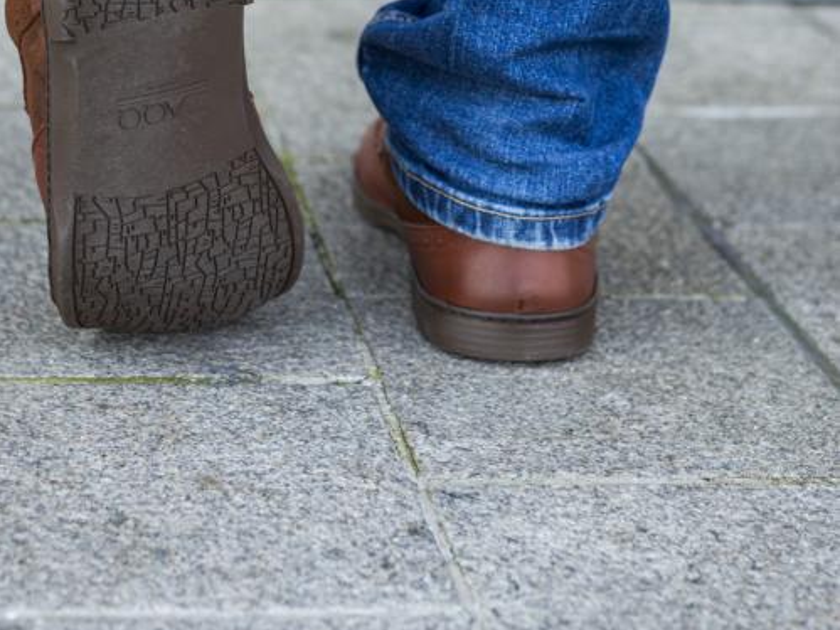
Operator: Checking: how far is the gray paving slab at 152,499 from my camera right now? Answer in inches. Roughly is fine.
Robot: about 50 in
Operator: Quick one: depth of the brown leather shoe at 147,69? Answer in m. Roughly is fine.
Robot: about 1.30 m
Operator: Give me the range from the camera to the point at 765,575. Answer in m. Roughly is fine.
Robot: about 1.24 m
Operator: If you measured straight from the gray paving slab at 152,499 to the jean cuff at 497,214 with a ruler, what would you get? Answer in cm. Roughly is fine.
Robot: about 24 cm
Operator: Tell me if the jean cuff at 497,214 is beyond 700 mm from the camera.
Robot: yes
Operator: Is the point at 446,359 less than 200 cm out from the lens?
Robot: yes
